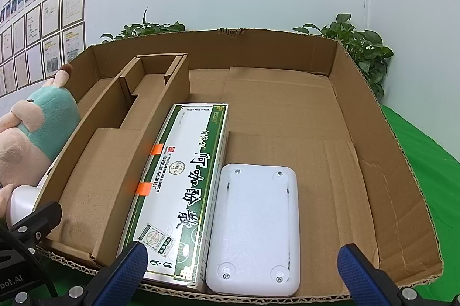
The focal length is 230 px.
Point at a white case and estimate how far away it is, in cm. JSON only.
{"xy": [253, 258], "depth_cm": 14.5}
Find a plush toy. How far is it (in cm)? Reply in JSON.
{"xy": [58, 117], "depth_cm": 19.2}
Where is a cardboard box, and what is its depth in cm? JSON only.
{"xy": [304, 110], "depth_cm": 27.6}
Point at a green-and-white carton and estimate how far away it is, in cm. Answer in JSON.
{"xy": [171, 214], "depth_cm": 15.3}
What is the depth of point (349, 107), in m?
0.254
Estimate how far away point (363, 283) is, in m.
0.077
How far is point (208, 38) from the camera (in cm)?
31.0
